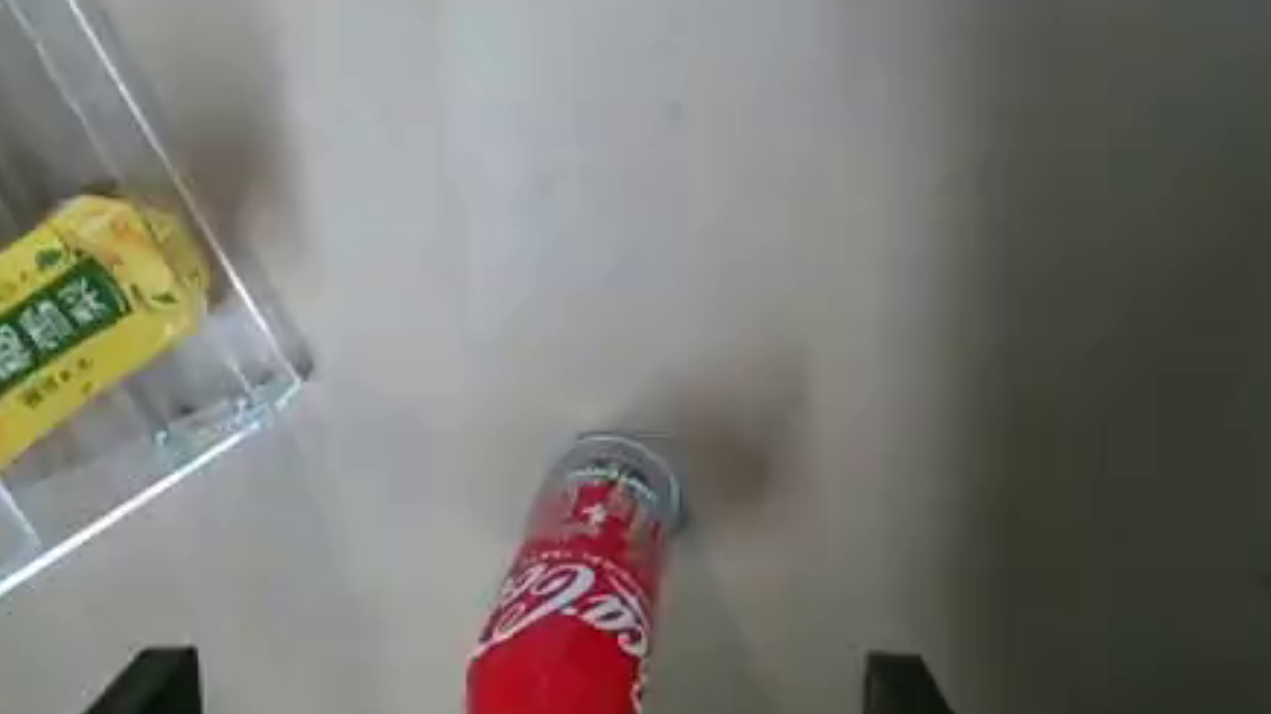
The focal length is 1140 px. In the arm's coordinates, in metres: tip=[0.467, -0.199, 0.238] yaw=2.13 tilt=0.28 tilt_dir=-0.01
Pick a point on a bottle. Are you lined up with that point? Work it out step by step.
Bottle: at (558, 660)
Where the gripper would land: (697, 200)
Gap right in the picture: about -0.027 m
Gap up in the picture: about -0.101 m
Picture right, in the arm's axes = (cos(yaw), sin(yaw)) = (cos(2.13), sin(2.13)) = (-0.531, 0.848)
Picture up, in the arm's axes = (-sin(yaw), cos(yaw)) = (-0.848, -0.531)
Move = gap right * picture right + gap up * picture up = -0.027 * (-0.531, 0.848) + (-0.101) * (-0.848, -0.531) = (0.100, 0.031) m
New position = tip + move = (0.467, -0.199) + (0.100, 0.031) = (0.567, -0.168) m
Length of the move = sqrt(0.100^2 + 0.031^2) = 0.105 m
Lined up (within 0.02 m)? 0.105 >= 0.02, so no
